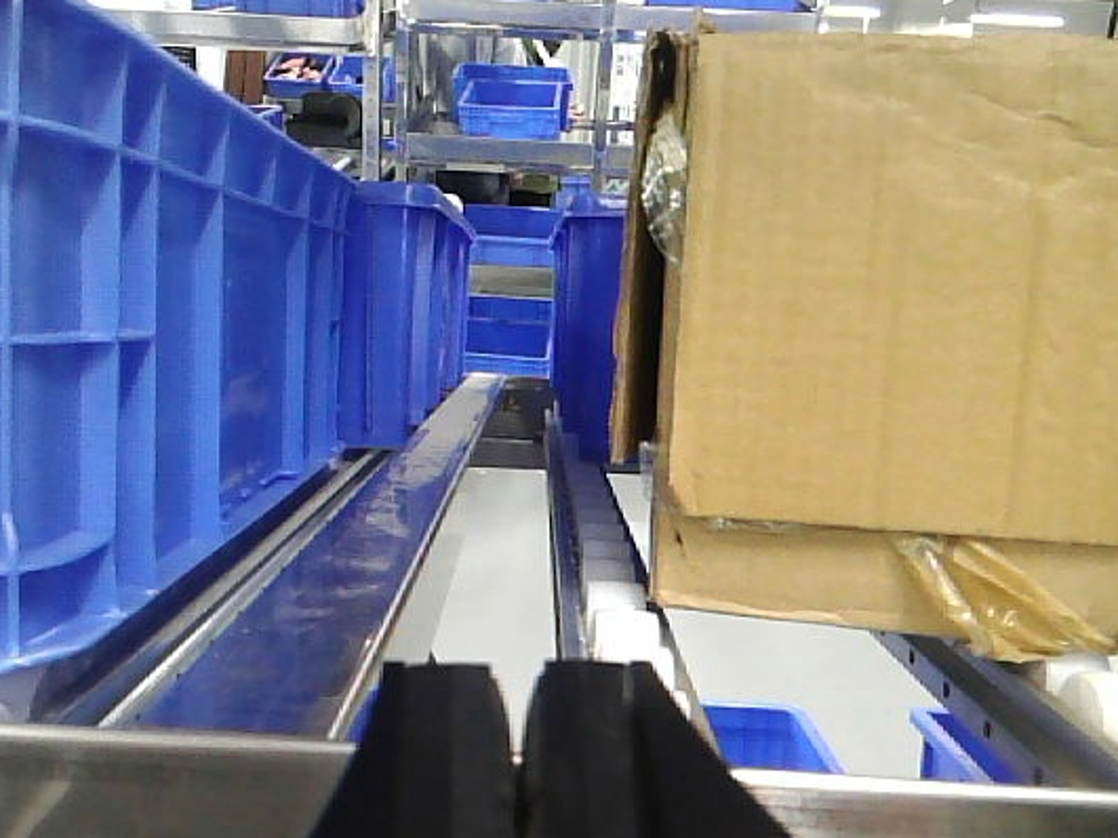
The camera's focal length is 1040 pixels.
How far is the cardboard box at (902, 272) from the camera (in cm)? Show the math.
Physical size ~ 18.8 cm
Endpoints: (900, 630), (904, 37)
Size in pixels = sqrt((904 - 900)**2 + (630 - 37)**2) = 593 px
Distance from the camera = focal length * physical size / size in pixels = 1040 * 18.8 / 593 = 33.0 cm
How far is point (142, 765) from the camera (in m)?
0.195
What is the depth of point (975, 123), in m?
0.316
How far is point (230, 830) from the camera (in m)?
0.200
